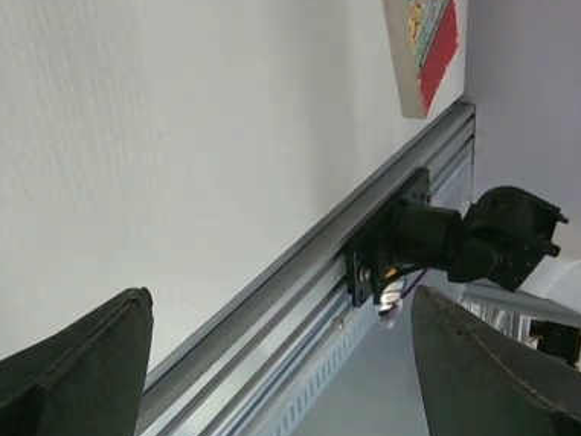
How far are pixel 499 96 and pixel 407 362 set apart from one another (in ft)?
1.23

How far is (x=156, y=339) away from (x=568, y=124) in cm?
65.7

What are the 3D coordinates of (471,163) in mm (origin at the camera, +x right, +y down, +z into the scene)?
(262, -78, 866)

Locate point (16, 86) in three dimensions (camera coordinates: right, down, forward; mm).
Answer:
(-108, -52, 232)

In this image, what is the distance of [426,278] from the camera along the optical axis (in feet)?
2.44

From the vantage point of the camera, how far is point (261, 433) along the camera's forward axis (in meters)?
0.45

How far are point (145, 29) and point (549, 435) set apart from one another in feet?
0.87

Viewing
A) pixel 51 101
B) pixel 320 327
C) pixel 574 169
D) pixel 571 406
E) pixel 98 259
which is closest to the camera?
pixel 571 406

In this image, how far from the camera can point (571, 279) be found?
50.9 cm

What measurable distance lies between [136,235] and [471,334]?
225 mm

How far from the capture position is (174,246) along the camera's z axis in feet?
1.09

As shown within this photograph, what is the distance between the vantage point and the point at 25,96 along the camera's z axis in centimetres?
23.6

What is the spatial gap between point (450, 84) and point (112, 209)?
549 millimetres

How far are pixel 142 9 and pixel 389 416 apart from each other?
0.59 m

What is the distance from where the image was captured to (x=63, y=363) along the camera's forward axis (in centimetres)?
9.5

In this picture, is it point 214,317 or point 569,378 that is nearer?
point 569,378

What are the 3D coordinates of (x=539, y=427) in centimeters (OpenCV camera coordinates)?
(3.2, 2.7, 7.6)

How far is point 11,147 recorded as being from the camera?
0.23 meters

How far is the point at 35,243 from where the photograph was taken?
0.25 metres

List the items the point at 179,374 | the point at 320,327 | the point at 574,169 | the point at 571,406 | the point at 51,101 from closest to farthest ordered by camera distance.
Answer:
the point at 571,406, the point at 51,101, the point at 179,374, the point at 320,327, the point at 574,169

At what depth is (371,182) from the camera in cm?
56.7

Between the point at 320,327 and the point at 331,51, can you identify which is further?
the point at 320,327

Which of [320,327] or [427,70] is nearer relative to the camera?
[320,327]
